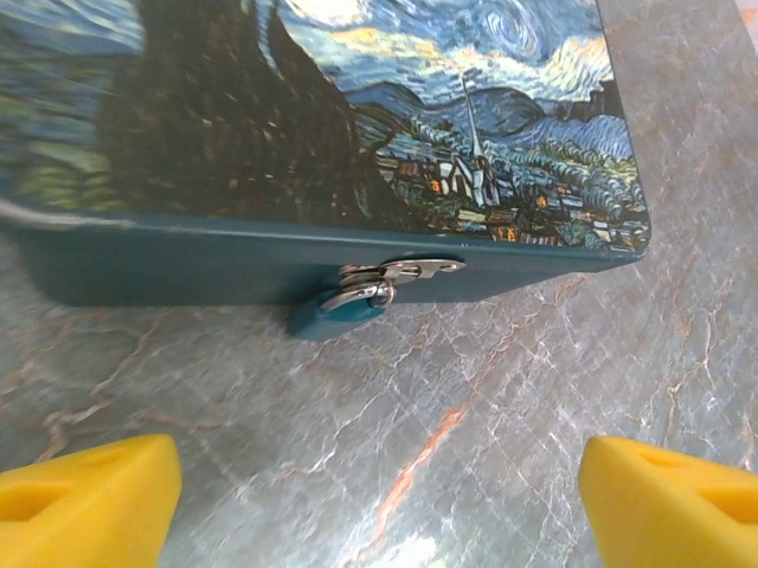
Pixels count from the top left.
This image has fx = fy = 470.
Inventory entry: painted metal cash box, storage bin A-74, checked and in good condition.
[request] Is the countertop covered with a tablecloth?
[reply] No, the stone-look surface is bare.
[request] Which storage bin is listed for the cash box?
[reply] Bin A-74
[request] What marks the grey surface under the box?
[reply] Pale and rust-coloured veins
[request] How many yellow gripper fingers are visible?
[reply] Two
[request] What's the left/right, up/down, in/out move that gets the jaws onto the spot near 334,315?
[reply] Left 1.3 cm, up 0.4 cm and forward 5.0 cm
